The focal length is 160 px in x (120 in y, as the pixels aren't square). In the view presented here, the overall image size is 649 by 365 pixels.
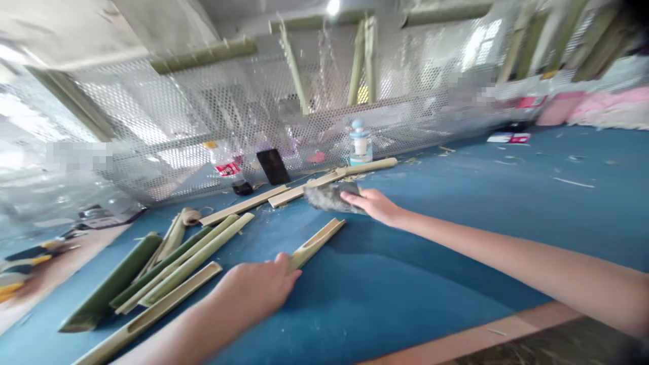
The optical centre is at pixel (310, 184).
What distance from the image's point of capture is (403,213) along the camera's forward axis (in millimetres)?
266

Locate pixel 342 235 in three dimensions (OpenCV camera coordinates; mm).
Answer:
(65, 136, 323)

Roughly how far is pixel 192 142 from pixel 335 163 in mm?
506

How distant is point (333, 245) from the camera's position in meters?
0.307

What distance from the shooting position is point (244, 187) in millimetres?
551

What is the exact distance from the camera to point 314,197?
1.059 ft

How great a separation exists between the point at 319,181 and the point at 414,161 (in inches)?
13.68

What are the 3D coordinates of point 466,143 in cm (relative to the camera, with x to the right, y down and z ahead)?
(59.3, -20.5, 60.8)

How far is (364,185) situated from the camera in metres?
0.485

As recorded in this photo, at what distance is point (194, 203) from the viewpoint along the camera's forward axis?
0.574 m

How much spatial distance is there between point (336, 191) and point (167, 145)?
1.788 ft

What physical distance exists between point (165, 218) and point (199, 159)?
0.278 meters

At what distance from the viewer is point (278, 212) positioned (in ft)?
1.453

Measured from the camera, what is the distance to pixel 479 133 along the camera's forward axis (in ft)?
2.130

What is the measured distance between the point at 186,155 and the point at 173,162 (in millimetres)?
55

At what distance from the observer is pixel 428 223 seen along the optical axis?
253 mm

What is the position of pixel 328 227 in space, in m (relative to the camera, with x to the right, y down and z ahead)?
(0.038, 0.118, 0.330)
